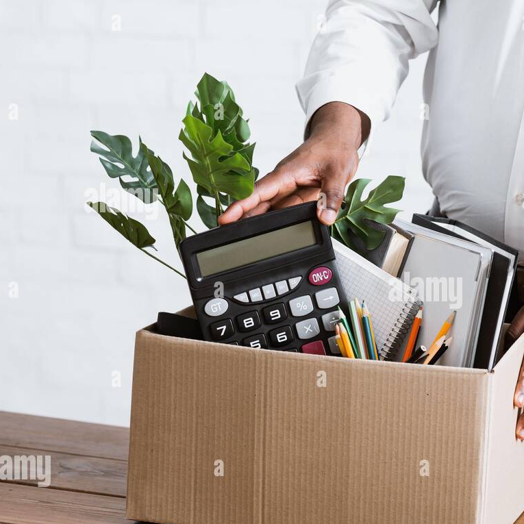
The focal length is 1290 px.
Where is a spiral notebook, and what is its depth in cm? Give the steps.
Location: (378, 298)
Endpoints: (336, 240), (404, 336)
Size in the image = √((404 - 336)² + (336 - 240)²) = 118 px
True size ≈ 12.2 cm
Distance = focal length × true size / size in the image = 1290 × 12.2 / 118 = 133.4 cm
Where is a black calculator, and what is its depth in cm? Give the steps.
Location: (266, 281)
Endpoints: (182, 256), (344, 301)
Size in the image = √((344 - 182)² + (301 - 256)²) = 168 px
True size ≈ 17.1 cm
Distance = focal length × true size / size in the image = 1290 × 17.1 / 168 = 131.3 cm
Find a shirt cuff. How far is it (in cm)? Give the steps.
Location: (344, 96)
Endpoints: (296, 92), (386, 109)
Size in the image = √((386 - 296)² + (109 - 92)²) = 92 px
True size ≈ 11.7 cm
Distance = focal length × true size / size in the image = 1290 × 11.7 / 92 = 164.1 cm
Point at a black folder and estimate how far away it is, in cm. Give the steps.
Location: (494, 284)
Endpoints: (464, 223), (497, 359)
Size in the image = √((497 - 464)² + (359 - 223)²) = 140 px
True size ≈ 14.2 cm
Distance = focal length × true size / size in the image = 1290 × 14.2 / 140 = 130.8 cm
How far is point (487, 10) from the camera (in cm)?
165.0
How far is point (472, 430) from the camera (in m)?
1.218
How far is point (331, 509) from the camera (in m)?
1.262
